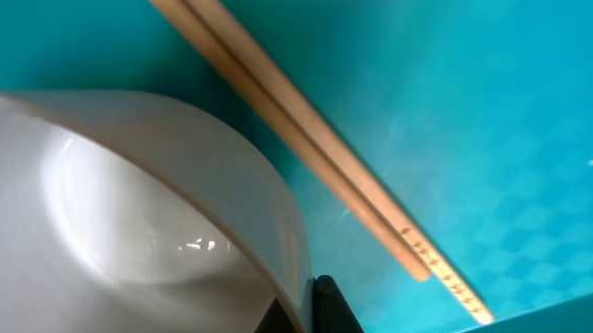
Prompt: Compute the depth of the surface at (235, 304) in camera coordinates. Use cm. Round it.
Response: Approx. 13 cm

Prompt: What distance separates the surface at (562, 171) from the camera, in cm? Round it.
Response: Approx. 13 cm

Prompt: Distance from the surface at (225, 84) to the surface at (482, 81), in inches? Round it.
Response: Approx. 4 in

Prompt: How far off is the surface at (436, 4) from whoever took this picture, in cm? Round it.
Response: Approx. 11 cm

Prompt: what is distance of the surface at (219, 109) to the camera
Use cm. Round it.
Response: Approx. 12 cm

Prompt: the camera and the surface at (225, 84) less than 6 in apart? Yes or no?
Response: Yes

